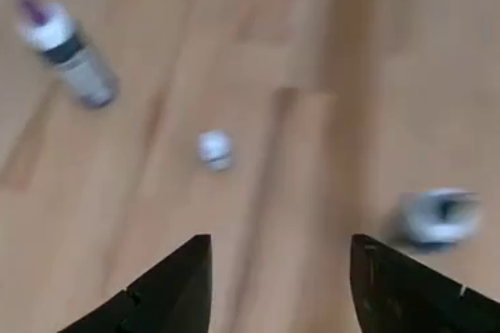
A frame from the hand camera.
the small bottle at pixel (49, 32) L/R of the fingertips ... Left
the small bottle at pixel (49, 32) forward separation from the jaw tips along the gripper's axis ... 20.5 cm
